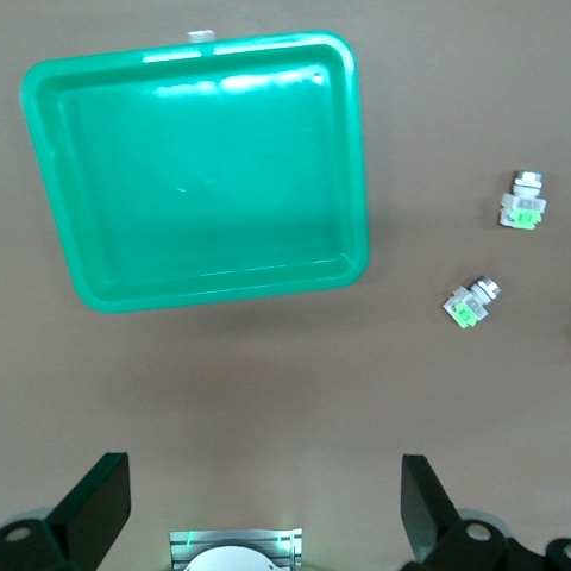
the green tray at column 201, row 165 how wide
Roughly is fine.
roughly 33 centimetres
